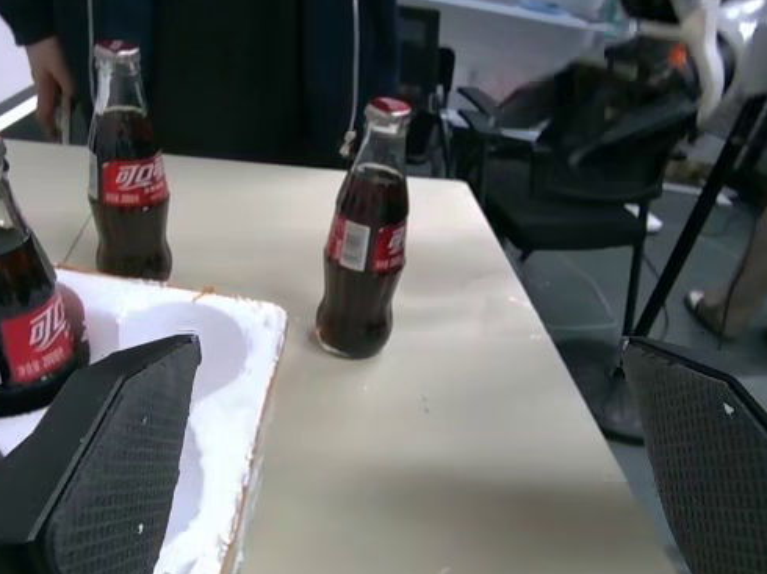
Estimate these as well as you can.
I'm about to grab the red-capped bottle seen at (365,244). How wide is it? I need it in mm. That'd be about 47mm.
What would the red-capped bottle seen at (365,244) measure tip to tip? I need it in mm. 176mm end to end.
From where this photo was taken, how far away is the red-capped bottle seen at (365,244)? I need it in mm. The red-capped bottle seen at (365,244) sits about 399mm away.
